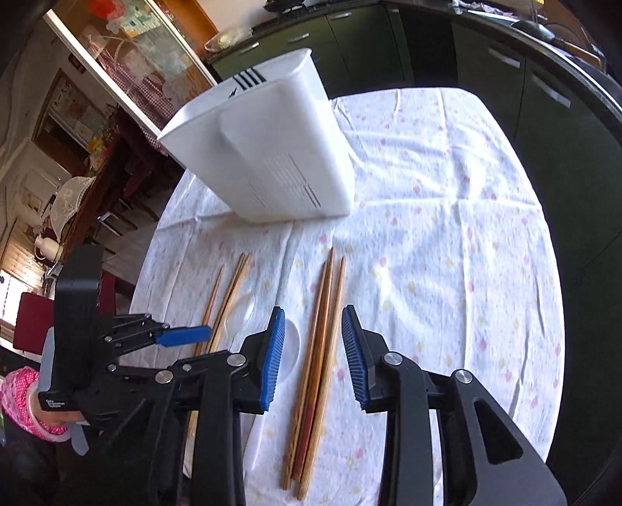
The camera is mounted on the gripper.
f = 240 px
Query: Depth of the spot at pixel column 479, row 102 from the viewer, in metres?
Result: Around 0.244 metres
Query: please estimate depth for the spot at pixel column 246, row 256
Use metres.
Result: Around 0.272 metres
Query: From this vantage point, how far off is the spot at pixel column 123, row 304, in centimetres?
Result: Around 156.4 centimetres
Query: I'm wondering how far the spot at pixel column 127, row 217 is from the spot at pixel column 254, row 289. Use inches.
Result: Around 119.5 inches
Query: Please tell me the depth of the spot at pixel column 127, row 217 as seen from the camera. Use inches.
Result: Around 90.5 inches
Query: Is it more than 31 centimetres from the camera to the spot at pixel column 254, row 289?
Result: Nope
